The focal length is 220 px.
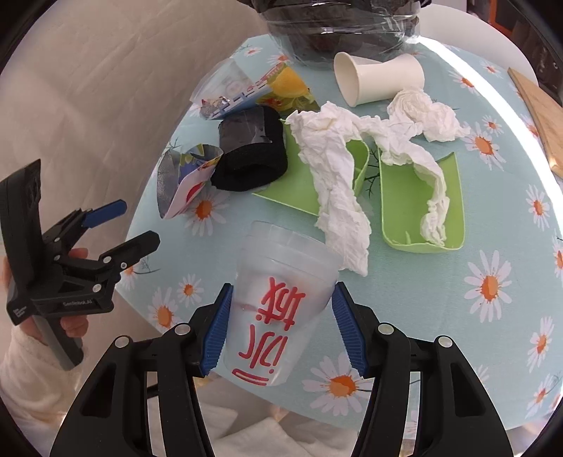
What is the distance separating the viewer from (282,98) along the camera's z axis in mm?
182

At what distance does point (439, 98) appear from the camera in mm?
175

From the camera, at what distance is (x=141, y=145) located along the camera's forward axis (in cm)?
43.0

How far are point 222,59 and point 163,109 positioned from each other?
0.998 ft

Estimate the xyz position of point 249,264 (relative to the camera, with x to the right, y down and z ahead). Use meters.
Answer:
(-0.016, 0.015, 0.106)

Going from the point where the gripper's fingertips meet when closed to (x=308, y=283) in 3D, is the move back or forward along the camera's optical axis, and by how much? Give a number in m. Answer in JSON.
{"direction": "back", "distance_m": 0.030}

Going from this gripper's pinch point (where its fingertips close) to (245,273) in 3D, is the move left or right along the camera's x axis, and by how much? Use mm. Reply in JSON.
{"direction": "left", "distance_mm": 19}

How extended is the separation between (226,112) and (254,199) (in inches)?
3.70

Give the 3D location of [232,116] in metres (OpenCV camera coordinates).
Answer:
(-0.048, -0.117, 0.188)

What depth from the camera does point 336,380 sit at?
14.5cm

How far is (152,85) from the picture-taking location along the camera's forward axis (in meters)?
0.383

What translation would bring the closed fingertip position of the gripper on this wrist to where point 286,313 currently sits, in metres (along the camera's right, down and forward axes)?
(0.002, 0.001, -0.031)

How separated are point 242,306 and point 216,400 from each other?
15.2cm

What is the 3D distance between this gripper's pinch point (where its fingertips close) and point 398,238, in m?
0.086

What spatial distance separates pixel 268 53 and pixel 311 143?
12.67 inches

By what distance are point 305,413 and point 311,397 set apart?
0.79 inches

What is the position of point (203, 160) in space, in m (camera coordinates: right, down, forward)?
(-0.073, -0.069, 0.186)

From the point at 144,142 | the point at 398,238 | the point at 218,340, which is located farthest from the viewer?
the point at 144,142

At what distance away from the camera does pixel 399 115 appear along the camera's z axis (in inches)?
6.29

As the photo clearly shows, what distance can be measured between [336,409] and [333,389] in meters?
0.022

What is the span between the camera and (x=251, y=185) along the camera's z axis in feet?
0.673

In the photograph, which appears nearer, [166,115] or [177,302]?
[177,302]

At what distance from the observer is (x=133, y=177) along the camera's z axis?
0.438 metres

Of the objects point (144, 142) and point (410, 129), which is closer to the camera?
point (410, 129)

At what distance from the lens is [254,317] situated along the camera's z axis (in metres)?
0.099

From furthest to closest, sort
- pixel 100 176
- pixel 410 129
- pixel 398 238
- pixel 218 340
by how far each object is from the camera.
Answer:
pixel 100 176 → pixel 410 129 → pixel 398 238 → pixel 218 340
